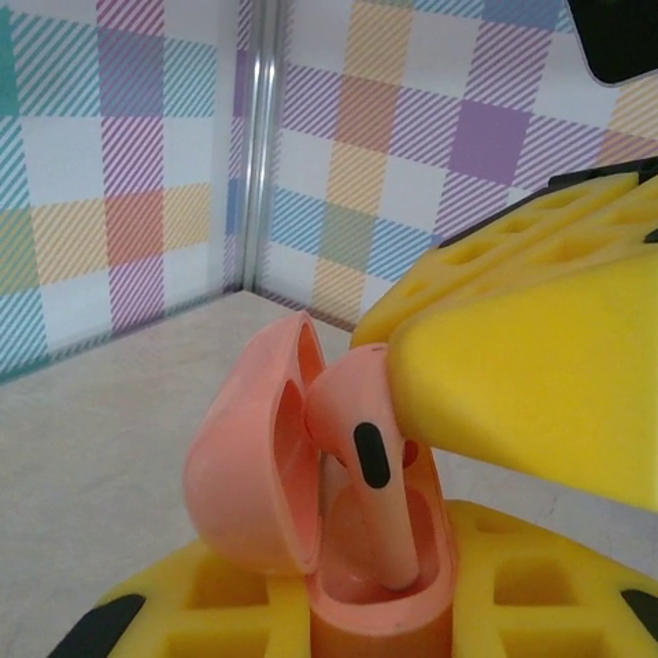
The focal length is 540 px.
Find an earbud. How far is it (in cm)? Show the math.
Position in the image: (348, 410)
Edges: (340, 359), (385, 588)
Apparent span = sqrt((385 - 340)^2 + (588 - 359)^2) = 233 px
Real span ≈ 3.1 cm
Depth = focal length * real span / apparent span = 540 * 3.1 / 233 = 7.2 cm
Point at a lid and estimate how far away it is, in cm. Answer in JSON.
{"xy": [251, 473], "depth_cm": 5.9}
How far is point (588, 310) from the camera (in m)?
0.063
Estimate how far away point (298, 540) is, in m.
0.064
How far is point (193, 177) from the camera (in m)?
0.735
